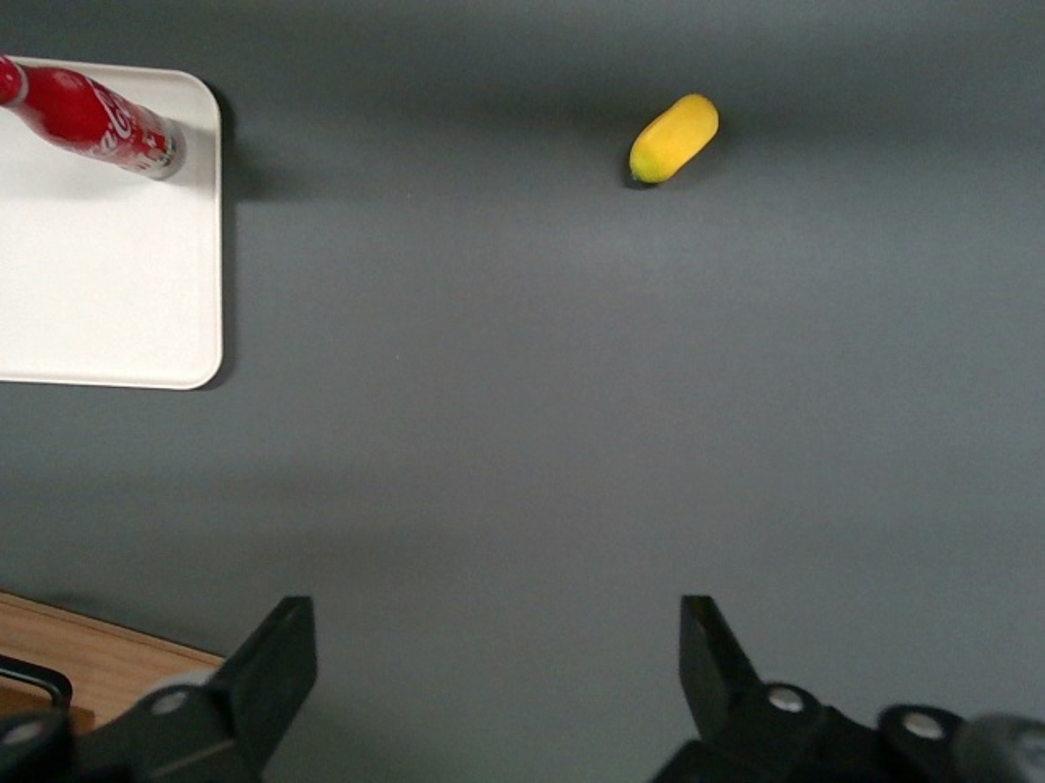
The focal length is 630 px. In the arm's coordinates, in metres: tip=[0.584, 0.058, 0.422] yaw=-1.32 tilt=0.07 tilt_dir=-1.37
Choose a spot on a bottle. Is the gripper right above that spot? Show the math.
Bottle: pixel (71, 110)
Going straight down, the gripper lands at: (488, 390)
Error right in the image ≈ -0.263 m
Error up in the image ≈ 0.206 m
Image right, in the arm's axes = (cos(yaw), sin(yaw)) = (cos(-1.32), sin(-1.32)) = (0.248, -0.969)
Image up, in the arm's axes = (-sin(yaw), cos(yaw)) = (0.969, 0.248)
Move = error right × image right + error up × image up = -0.263 × (0.248, -0.969) + 0.206 × (0.969, 0.248) = (0.134, 0.306) m
Goal = tip + move = (0.584, 0.058) + (0.134, 0.306) = (0.718, 0.364) m
Length of the move = √(0.134² + 0.306²) = 0.334 m
Lined up (within 0.02 m)? 0.334 ≥ 0.02, so no
